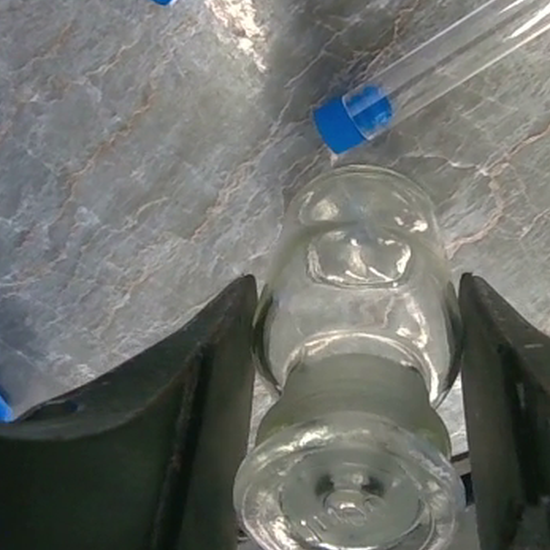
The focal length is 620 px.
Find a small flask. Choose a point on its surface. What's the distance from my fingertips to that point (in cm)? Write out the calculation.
Where the fingertips would meet: at (361, 294), depth ≈ 14.9 cm
Small flask: at (347, 492), depth ≈ 9.4 cm
Ahead = object depth − fingertip depth = 9.4 − 14.9 = -5.5 cm
Right of the fingertips ≈ -0.1 cm
Down from the fingertips ≈ 2.3 cm
Distance = √(ahead² + right² + down²) = √((-5.5)² + (-0.1)² + 2.3²) = 6.0 cm
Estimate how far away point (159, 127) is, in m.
0.163
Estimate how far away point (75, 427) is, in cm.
6.4
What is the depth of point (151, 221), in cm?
17.7
